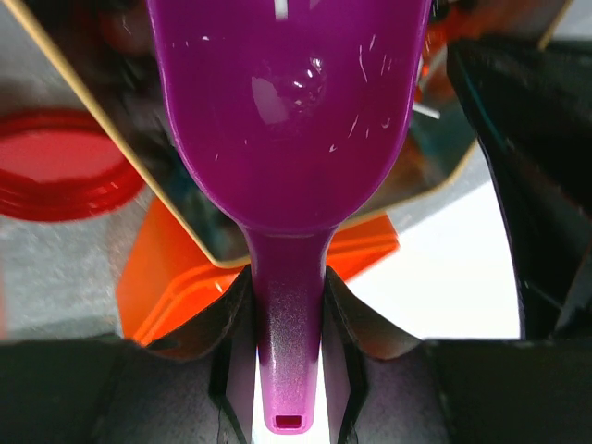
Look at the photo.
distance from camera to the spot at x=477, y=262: 46cm
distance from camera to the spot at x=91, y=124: 14cm
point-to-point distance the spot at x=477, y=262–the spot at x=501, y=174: 39cm
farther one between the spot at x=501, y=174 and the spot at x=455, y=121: the spot at x=455, y=121
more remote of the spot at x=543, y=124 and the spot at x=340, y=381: the spot at x=543, y=124
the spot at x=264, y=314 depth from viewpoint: 11cm
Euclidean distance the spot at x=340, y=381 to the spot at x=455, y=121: 12cm
